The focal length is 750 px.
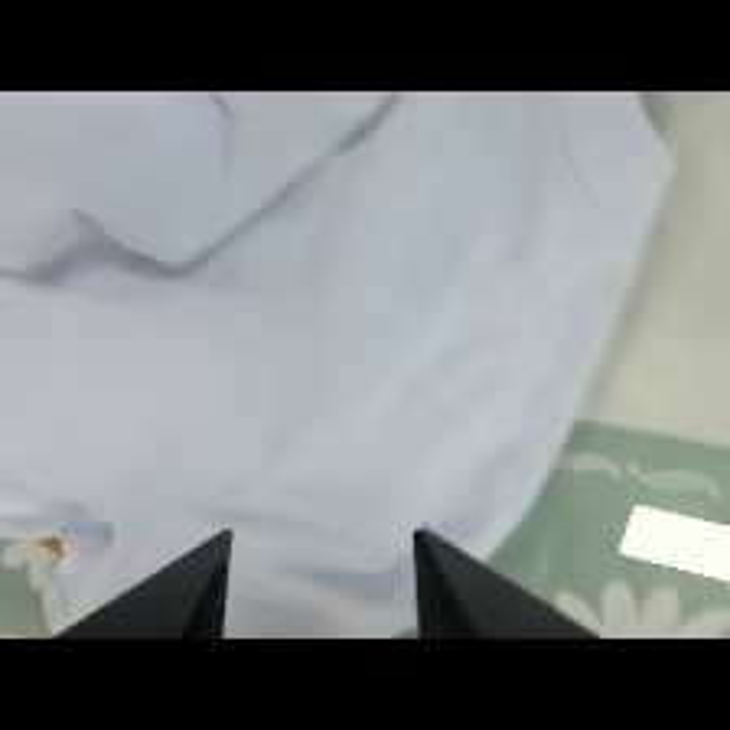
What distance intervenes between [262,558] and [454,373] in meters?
0.154

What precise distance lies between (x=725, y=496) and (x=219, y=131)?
0.814 feet

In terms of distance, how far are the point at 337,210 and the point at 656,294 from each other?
0.401 feet

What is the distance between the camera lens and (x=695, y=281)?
10.33 inches

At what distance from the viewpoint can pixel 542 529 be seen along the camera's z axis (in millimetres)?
339

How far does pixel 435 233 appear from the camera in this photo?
0.936 ft

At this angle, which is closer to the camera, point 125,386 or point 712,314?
point 712,314

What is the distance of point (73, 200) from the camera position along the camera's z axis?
1.082 ft

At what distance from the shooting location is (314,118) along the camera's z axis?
0.279 metres

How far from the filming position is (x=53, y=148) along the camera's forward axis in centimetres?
31.9

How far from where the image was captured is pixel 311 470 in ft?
1.199

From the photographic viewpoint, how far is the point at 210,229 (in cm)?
31.6

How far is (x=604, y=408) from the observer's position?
29.8cm

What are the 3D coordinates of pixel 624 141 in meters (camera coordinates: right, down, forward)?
(0.102, -0.087, 0.248)

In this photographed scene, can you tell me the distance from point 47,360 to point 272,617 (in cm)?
18.2

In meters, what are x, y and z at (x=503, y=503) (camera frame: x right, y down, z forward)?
(0.085, 0.044, 0.339)

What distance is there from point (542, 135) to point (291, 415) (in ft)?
0.535

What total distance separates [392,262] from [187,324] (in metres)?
0.103

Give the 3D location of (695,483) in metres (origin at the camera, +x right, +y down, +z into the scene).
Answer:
(0.153, 0.032, 0.302)
